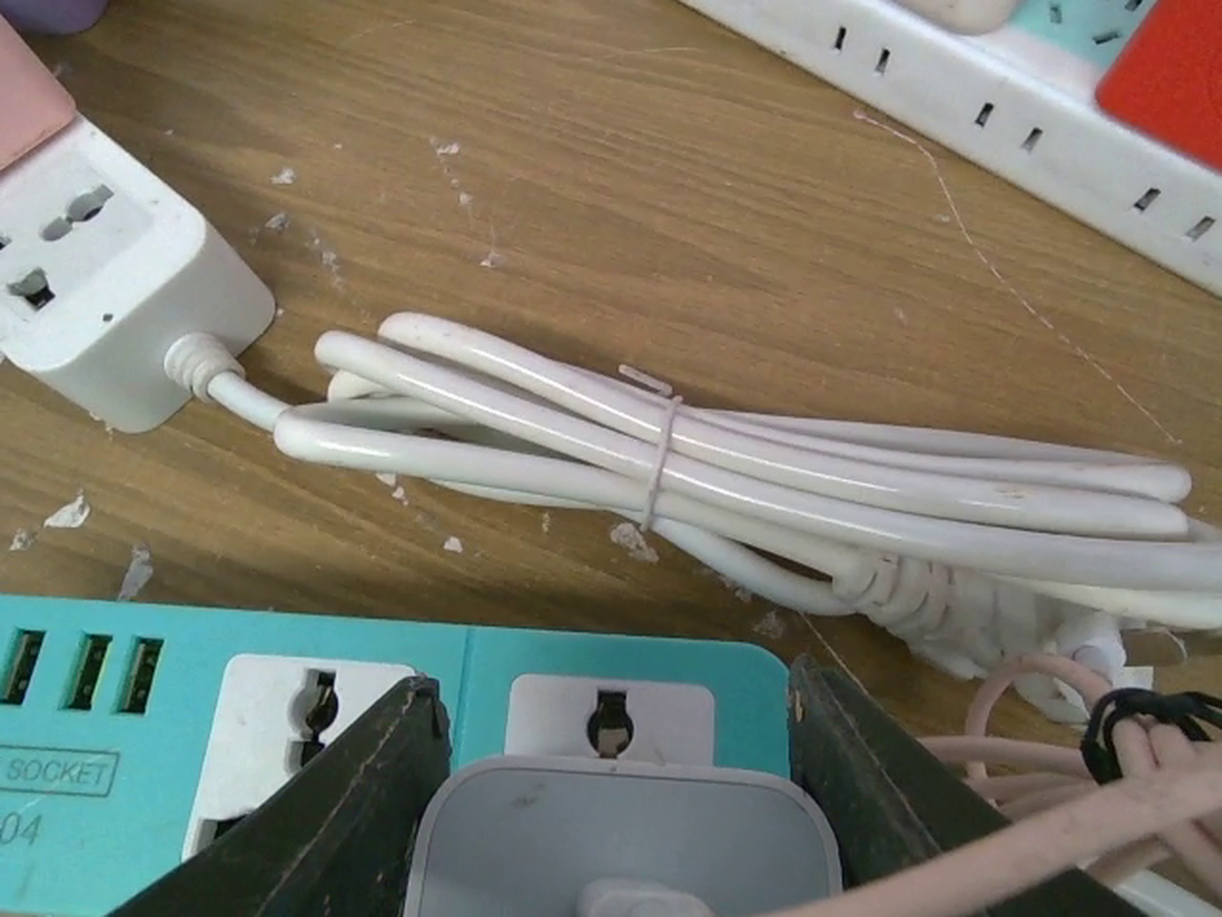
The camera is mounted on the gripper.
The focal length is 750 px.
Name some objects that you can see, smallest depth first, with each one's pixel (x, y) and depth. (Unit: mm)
- white coiled power cable: [976, 551]; 121 mm
- teal power strip: [107, 709]; 125 mm
- white power strip: [104, 266]; 157 mm
- white power strip: [1020, 106]; 173 mm

